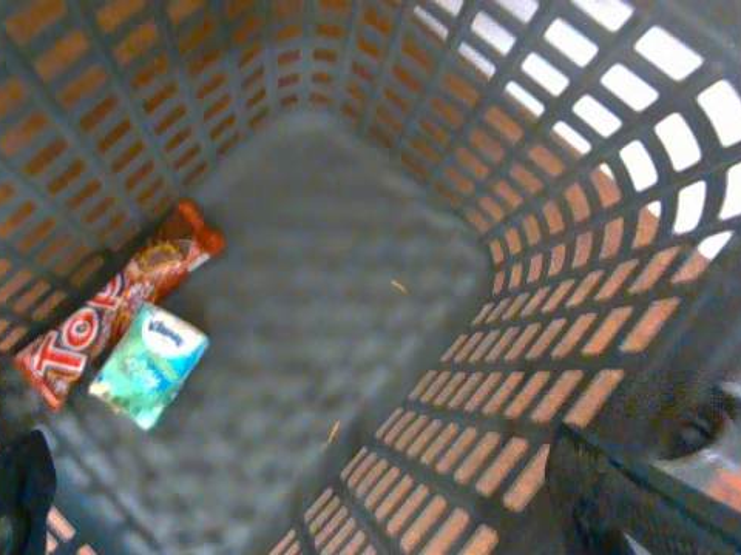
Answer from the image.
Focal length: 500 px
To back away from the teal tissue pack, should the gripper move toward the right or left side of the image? right
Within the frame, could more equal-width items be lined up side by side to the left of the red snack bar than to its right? no
